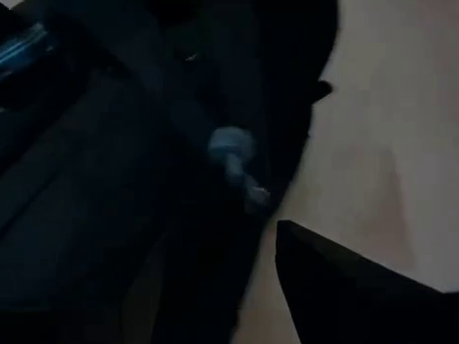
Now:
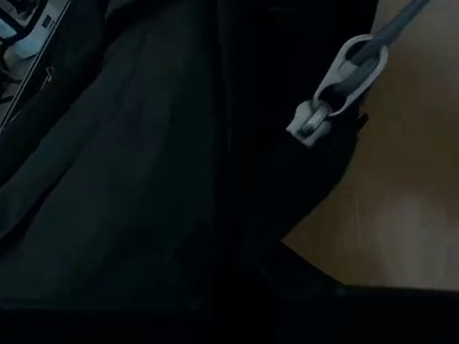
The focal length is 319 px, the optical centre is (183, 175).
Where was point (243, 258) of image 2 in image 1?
on the gripper
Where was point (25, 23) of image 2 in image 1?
out of view
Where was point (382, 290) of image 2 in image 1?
on the gripper
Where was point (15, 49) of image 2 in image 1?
out of view
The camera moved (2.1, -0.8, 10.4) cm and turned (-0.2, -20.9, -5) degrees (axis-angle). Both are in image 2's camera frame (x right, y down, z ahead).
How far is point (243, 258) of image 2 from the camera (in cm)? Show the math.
In image 1: it moves with the camera, so can't triangulate
Depth by eye ≈ 7.5 cm
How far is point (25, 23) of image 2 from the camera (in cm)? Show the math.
In image 1: out of view, so can't triangulate
Depth by eye ≈ 299.1 cm
